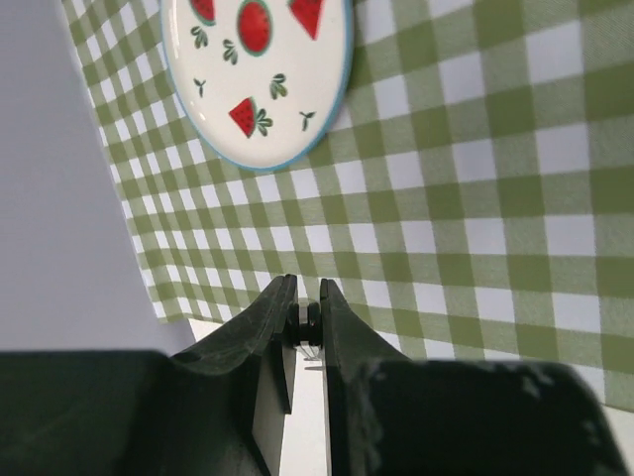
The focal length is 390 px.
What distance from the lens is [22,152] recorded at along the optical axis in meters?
0.452

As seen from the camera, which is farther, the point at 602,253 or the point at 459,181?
the point at 459,181

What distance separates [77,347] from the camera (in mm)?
494

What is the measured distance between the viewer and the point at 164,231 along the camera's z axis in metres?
0.521

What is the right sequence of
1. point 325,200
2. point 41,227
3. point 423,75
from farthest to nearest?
point 41,227
point 325,200
point 423,75

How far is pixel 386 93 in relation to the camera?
0.261 m

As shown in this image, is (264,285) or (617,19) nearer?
(617,19)

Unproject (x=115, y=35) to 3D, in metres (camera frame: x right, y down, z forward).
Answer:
(-0.232, -0.232, 0.432)

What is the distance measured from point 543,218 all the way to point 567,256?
0.026m

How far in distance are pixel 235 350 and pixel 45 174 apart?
516 millimetres

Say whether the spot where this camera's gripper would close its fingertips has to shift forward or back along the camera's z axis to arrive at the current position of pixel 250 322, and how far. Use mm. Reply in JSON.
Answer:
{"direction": "back", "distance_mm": 53}

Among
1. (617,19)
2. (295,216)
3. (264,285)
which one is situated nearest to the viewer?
(617,19)

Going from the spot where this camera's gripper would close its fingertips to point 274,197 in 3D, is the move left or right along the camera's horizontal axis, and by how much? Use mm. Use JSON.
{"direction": "left", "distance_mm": 39}

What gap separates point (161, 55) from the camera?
39.4 cm

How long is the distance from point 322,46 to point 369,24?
35 millimetres

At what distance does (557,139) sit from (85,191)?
1.729ft

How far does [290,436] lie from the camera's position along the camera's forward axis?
0.508 metres

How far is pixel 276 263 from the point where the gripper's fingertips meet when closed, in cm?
25.1

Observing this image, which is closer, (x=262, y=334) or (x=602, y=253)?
(x=262, y=334)

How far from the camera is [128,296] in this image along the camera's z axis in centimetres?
54.4

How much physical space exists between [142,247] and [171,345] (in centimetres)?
15.9

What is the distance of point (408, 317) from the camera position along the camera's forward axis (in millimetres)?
317

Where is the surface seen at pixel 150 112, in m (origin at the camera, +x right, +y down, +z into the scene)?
(-0.197, -0.148, 0.443)

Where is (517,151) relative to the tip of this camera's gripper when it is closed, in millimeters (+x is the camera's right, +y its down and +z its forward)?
(119, -69, 75)

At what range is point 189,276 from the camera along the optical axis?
1.702 feet

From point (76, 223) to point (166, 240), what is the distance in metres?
0.112

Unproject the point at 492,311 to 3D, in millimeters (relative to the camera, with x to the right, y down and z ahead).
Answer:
(120, 49, 269)
